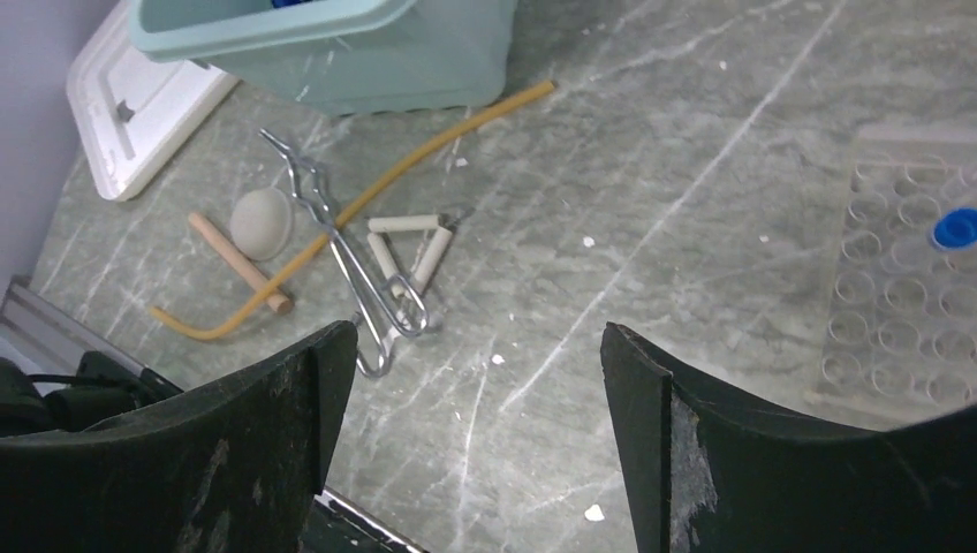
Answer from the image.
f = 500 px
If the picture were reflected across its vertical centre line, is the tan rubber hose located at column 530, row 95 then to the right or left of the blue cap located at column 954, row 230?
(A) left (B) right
(B)

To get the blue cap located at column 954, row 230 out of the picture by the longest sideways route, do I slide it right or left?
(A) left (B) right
(A)

